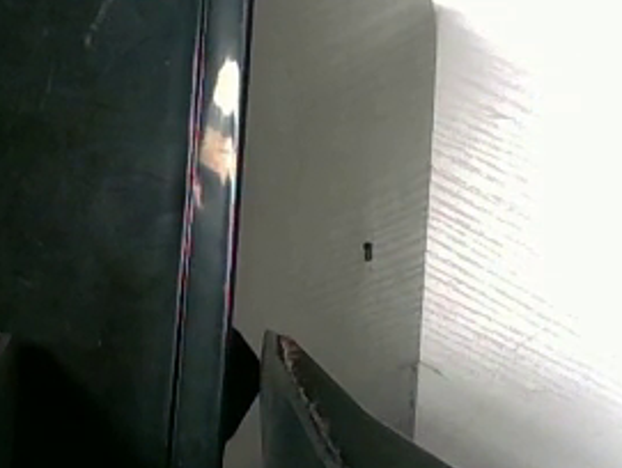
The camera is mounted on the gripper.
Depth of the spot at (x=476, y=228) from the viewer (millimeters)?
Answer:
311 mm
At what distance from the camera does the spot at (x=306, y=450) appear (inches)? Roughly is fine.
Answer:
4 in
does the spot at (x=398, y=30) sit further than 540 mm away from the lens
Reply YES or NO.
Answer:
NO
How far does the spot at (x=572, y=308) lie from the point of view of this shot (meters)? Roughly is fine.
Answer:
0.30 m
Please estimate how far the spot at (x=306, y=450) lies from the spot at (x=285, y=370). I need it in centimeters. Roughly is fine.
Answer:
3 cm
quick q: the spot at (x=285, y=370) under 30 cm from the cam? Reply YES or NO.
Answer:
YES
